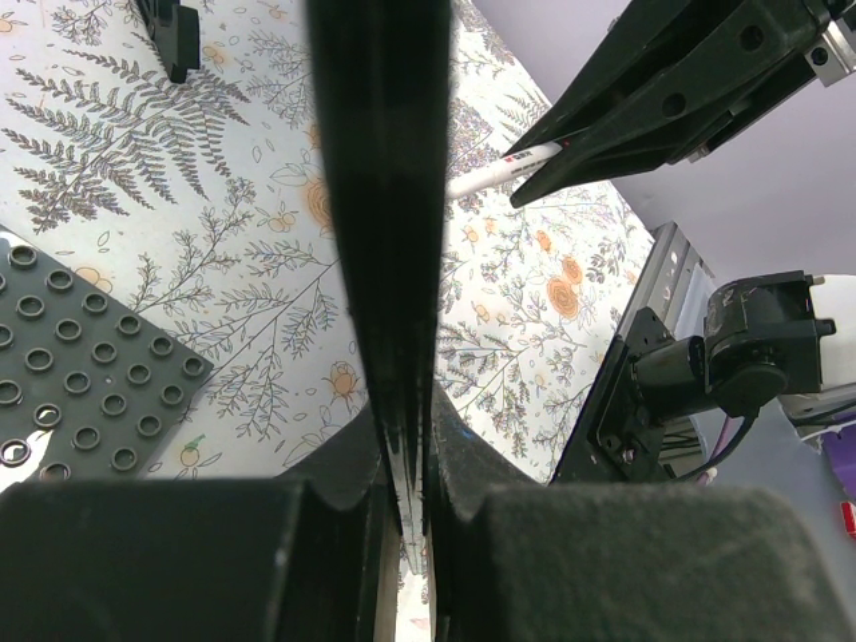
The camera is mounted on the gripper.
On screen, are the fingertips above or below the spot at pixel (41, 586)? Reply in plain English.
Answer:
The fingertips appear above the spot at pixel (41, 586) in the image.
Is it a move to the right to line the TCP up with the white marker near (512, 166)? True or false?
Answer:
True
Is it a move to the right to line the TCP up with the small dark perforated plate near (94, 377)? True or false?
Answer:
False
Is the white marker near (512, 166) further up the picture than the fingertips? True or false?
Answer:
True.
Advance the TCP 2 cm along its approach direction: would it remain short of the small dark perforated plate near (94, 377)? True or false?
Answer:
True
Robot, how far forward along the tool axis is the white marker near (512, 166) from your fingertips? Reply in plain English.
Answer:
For the fingertips to be even with the white marker near (512, 166), the arm must advance 11.3 cm.
